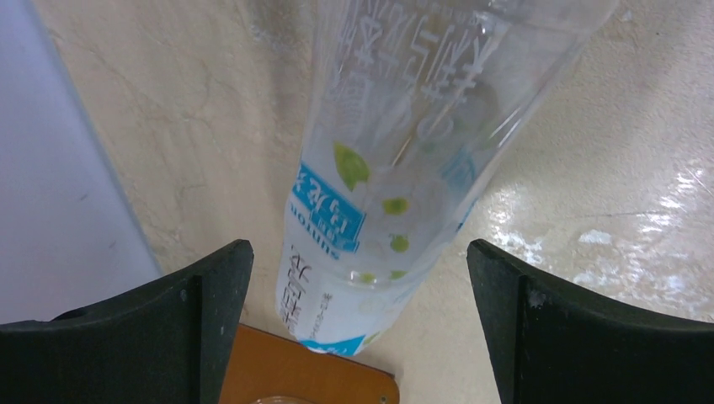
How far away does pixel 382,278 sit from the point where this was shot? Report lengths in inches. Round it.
The depth is 5 in.

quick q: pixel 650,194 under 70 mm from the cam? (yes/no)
no

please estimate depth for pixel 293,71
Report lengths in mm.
Roughly 156 mm from the viewpoint.

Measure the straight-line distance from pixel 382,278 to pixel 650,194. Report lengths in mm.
About 107 mm.

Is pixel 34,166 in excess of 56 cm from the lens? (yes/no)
no

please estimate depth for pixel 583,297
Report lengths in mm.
Looks like 86 mm.

